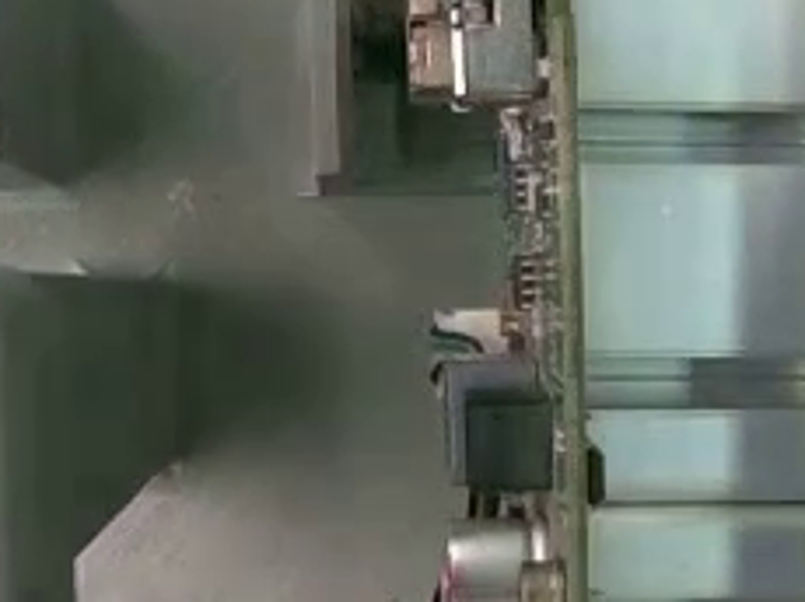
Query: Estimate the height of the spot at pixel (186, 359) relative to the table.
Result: 0 millimetres.
